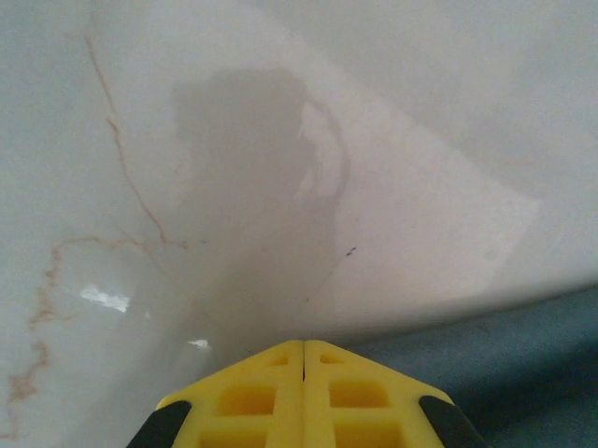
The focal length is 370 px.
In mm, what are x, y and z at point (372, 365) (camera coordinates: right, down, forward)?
(15, 30, 76)

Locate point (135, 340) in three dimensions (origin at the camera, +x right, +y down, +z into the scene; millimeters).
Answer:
(-43, 31, 96)

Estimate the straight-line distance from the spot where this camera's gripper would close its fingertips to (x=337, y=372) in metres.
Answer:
0.021

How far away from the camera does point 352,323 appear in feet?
0.342

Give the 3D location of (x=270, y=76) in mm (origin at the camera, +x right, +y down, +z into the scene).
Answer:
(-7, -34, 84)

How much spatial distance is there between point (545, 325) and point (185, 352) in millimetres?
104

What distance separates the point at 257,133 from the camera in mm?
87

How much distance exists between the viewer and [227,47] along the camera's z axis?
0.081 metres

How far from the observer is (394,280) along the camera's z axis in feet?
0.337

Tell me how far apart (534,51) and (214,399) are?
109 mm

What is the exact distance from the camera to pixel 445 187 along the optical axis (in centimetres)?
9.8

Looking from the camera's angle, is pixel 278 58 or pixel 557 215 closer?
pixel 278 58

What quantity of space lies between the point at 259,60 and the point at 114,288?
0.066m

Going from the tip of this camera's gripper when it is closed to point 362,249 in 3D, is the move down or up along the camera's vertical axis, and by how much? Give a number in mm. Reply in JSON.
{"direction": "up", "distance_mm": 28}

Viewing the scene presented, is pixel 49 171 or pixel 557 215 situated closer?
pixel 49 171

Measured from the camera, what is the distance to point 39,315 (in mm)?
90

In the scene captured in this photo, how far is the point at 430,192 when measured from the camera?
0.097 m

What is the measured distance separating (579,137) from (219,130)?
0.318ft

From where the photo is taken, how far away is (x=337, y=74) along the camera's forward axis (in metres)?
0.086

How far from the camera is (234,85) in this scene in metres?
0.083

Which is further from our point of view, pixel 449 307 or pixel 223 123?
pixel 449 307

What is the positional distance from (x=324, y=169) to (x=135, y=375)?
0.075 m

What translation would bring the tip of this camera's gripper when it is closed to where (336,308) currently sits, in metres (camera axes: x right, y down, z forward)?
(0.009, -0.011, 0.009)

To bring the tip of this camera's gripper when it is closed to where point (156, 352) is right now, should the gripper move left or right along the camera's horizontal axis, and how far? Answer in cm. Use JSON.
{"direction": "left", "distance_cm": 4.0}

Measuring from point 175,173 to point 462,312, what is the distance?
90 mm
